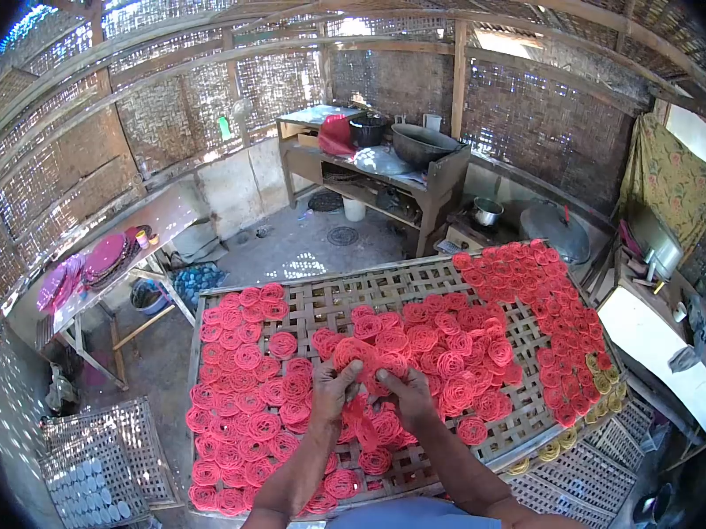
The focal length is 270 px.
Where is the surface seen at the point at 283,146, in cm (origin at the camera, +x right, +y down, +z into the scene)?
(-56.6, -96.1, 200.8)

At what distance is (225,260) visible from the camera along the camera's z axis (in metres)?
2.025

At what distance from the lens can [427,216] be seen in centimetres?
146.7

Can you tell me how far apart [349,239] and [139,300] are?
1738mm

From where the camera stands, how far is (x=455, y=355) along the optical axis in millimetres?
534

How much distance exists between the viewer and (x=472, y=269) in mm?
735

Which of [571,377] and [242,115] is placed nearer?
[571,377]

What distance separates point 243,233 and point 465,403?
86.79 inches

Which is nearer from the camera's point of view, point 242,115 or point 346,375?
point 346,375

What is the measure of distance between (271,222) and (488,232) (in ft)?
5.878

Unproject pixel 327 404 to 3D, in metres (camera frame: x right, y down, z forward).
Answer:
(-0.036, 0.201, 0.352)

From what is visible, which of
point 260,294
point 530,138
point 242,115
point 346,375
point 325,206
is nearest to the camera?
point 346,375

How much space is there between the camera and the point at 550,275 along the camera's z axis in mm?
693

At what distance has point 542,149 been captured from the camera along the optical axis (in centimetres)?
122.9

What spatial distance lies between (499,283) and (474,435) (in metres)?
0.434

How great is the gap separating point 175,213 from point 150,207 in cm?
41.6

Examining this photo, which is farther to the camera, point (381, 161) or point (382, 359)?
point (381, 161)

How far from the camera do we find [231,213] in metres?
2.084

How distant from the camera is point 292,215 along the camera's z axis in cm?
237.8

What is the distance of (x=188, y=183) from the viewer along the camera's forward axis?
5.384ft

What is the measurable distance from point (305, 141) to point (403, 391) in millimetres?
1937

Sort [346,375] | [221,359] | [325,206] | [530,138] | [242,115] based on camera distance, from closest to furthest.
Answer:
[346,375]
[221,359]
[530,138]
[242,115]
[325,206]

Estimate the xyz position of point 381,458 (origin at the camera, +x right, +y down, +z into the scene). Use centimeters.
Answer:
(5.3, 36.8, 41.4)
